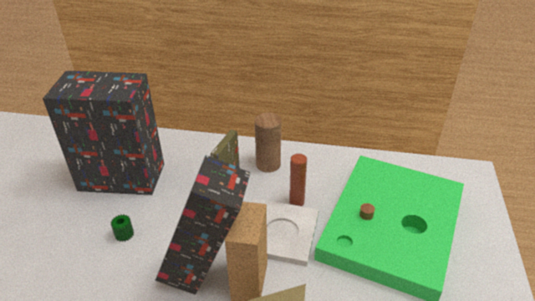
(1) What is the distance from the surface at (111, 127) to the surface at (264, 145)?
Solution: 19cm
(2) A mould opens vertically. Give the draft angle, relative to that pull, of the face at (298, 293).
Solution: 0°
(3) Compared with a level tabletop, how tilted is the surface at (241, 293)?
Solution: 90°
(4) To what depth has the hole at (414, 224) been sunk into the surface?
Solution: 2cm
